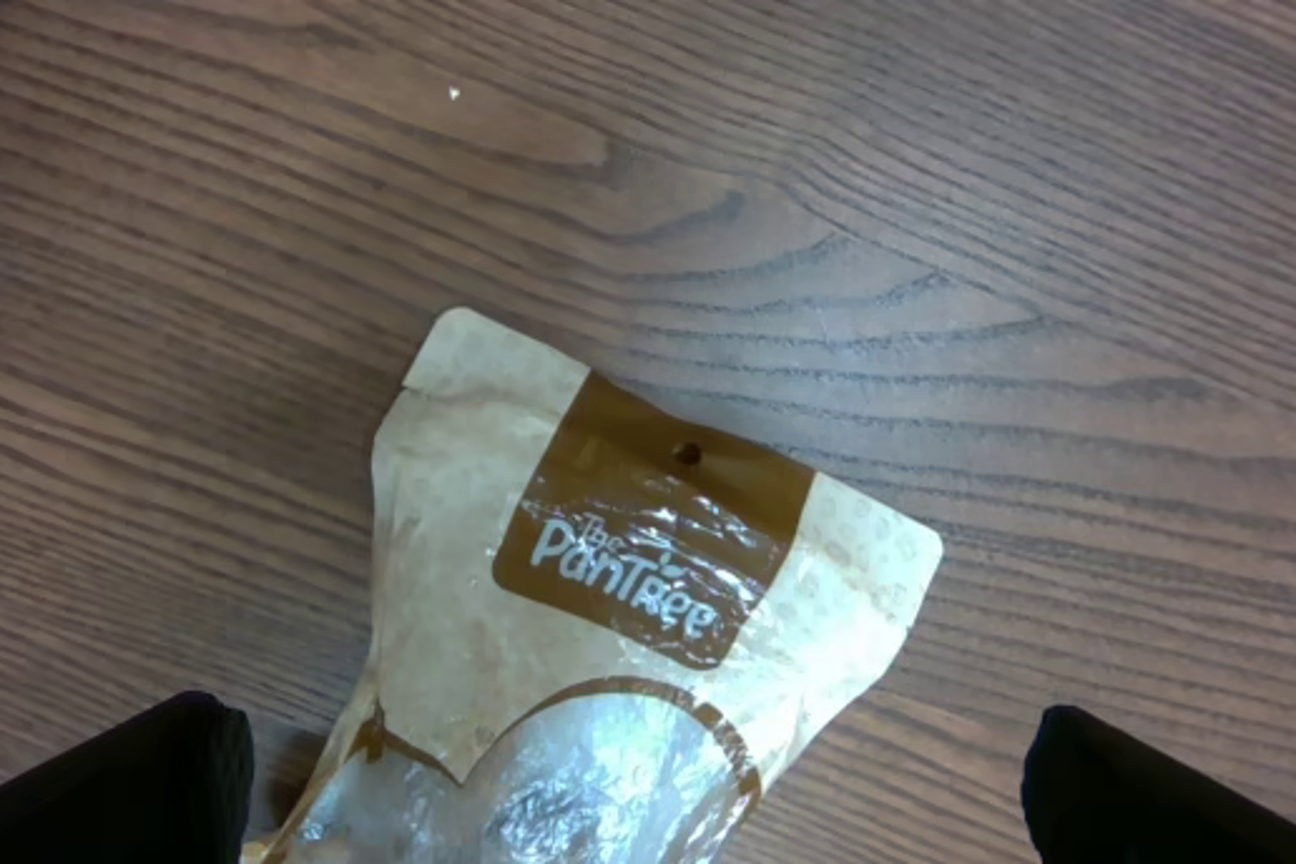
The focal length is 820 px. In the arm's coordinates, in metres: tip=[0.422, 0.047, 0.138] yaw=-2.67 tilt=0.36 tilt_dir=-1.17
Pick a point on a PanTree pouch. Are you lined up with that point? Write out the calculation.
PanTree pouch: pixel (646, 591)
Going straight down, the gripper lands at: (615, 538)
Offset right in the image ≈ 0.008 m
Offset up in the image ≈ -0.014 m
Image right, in the arm's axes = (cos(yaw), sin(yaw)) = (cos(-2.67), sin(-2.67)) = (-0.891, -0.454)
Image up, in the arm's axes = (-sin(yaw), cos(yaw)) = (0.454, -0.891)
Move = offset right × image right + offset up × image up = 0.008 × (-0.891, -0.454) + (-0.014) × (0.454, -0.891) = (-0.013, 0.009) m
Goal = tip + move = (0.422, 0.047) + (-0.013, 0.009) = (0.409, 0.056) m
Length of the move = √((-0.013)² + 0.009²) = 0.016 m
Lined up (within 0.02 m)? 0.016 < 0.02, so yes
